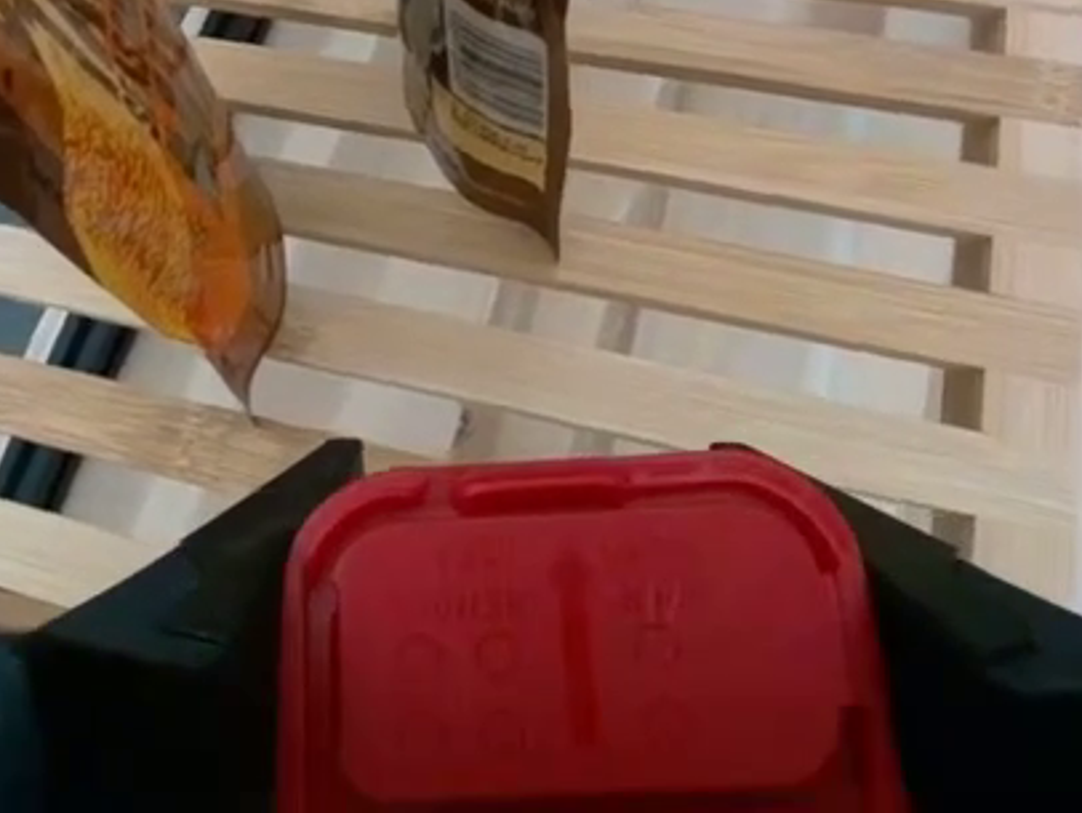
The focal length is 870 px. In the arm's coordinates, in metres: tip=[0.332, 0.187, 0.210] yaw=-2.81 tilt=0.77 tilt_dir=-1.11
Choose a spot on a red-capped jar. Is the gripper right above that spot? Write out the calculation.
Red-capped jar: at (579, 630)
Going straight down, the gripper lands at: (531, 554)
Gap right in the picture ≈ 0.006 m
Gap up in the picture ≈ -0.020 m
Picture right, in the arm's axes = (cos(yaw), sin(yaw)) = (cos(-2.81), sin(-2.81)) = (-0.946, -0.326)
Picture up, in the arm's axes = (-sin(yaw), cos(yaw)) = (0.326, -0.946)
Move = gap right × picture right + gap up × picture up = 0.006 × (-0.946, -0.326) + (-0.020) × (0.326, -0.946) = (-0.012, 0.017) m
Target = tip + move = (0.332, 0.187) + (-0.012, 0.017) = (0.320, 0.204) m
Distance to move = √((-0.012)² + 0.017²) = 0.021 m
Lined up (within 0.02 m)? 0.021 ≥ 0.02, so no
